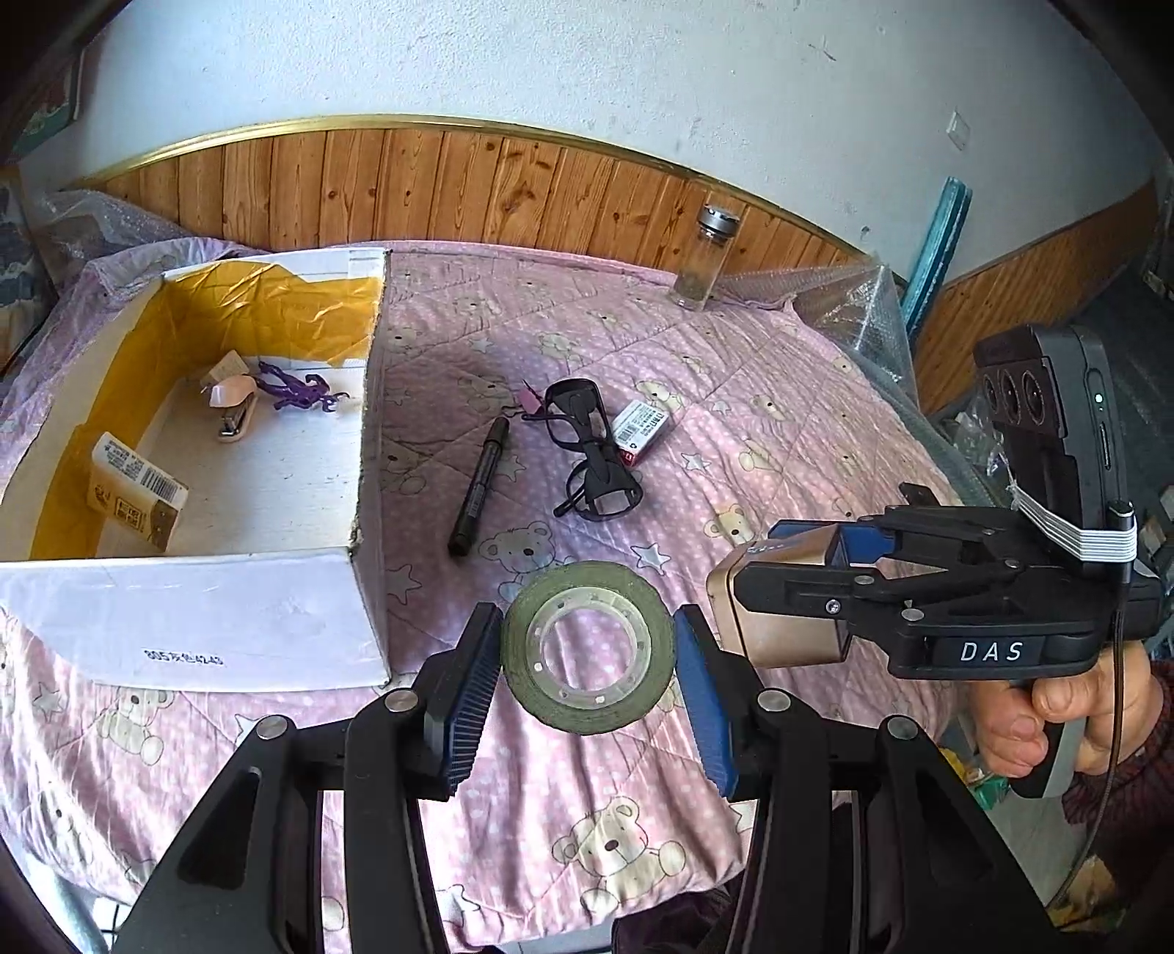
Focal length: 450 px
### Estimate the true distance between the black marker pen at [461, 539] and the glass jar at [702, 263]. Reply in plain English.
Estimated: 637 millimeters.

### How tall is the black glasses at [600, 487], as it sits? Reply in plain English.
It's 30 millimeters tall.

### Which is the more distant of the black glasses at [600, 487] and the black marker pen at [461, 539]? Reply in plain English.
That would be the black glasses.

